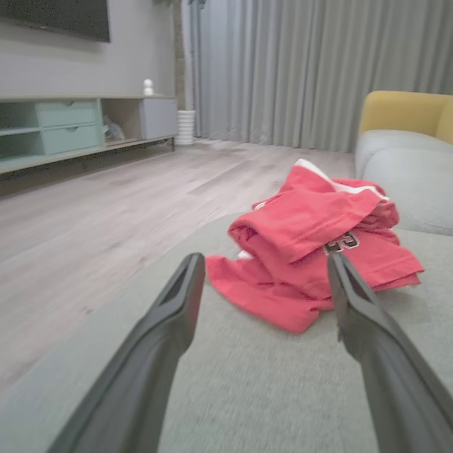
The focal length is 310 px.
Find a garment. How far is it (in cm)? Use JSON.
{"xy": [328, 216], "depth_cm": 27.9}
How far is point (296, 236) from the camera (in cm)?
26.7
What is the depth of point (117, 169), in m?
2.236
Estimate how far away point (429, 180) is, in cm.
88.5
